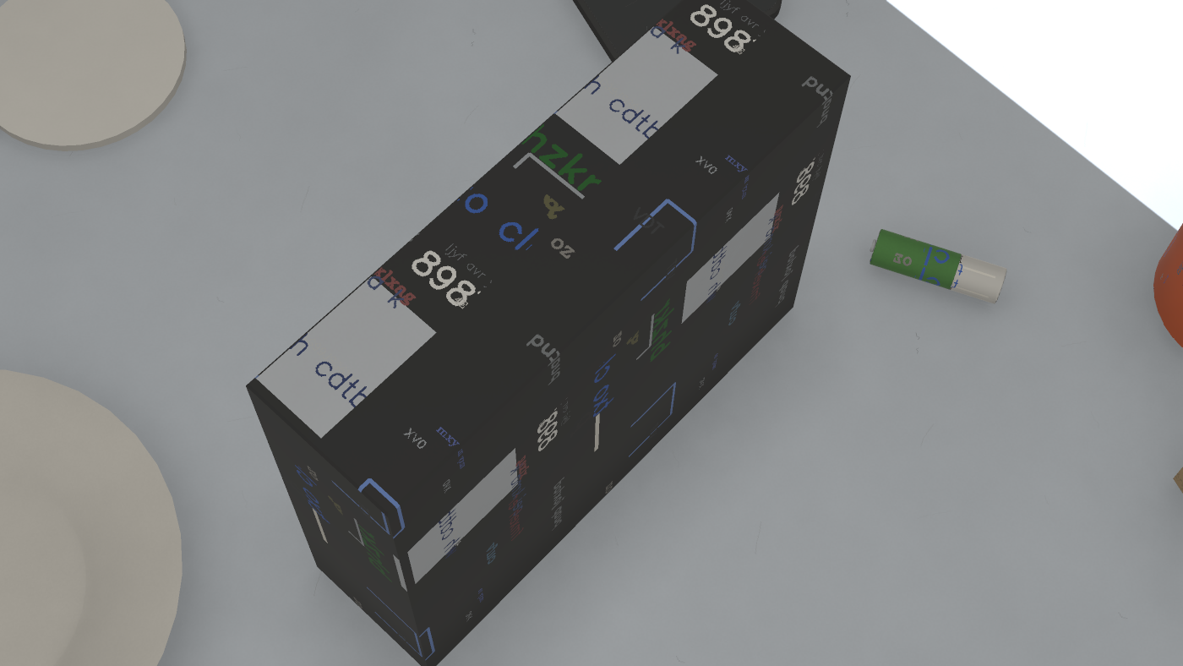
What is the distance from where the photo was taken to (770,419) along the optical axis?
0.644 m

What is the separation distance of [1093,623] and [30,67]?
1.524 ft

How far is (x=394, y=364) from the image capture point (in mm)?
482

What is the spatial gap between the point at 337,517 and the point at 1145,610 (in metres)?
0.290

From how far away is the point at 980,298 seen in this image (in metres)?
0.662

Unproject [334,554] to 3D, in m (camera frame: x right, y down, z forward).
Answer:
(-0.084, 0.073, 0.570)

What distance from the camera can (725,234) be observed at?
53.4cm

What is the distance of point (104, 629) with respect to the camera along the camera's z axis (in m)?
0.596

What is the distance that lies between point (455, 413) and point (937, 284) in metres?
0.256

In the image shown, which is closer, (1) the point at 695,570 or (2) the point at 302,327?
(1) the point at 695,570

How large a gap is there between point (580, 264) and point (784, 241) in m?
0.118

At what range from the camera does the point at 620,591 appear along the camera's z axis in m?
0.614

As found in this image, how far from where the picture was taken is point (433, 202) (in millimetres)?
684

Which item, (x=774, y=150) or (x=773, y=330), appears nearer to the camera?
(x=774, y=150)

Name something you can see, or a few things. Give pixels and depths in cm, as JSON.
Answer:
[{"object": "box", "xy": [554, 320], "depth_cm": 48.9}]

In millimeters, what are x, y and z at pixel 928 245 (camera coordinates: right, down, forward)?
(128, -33, 663)

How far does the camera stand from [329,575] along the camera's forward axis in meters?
0.609

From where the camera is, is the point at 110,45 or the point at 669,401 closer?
the point at 669,401
